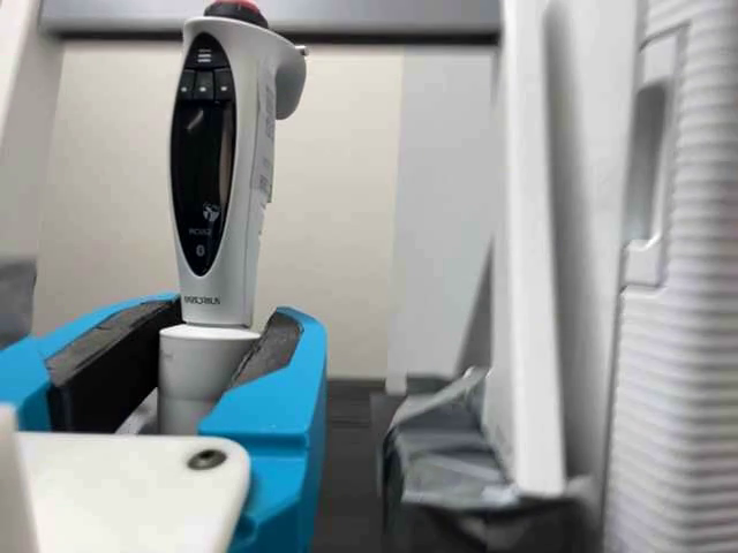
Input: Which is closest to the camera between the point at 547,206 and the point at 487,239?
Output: point at 547,206
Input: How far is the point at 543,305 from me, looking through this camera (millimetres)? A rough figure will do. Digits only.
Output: 230
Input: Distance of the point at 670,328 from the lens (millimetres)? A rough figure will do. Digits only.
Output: 216
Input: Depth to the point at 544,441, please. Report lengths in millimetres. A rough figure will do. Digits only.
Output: 222
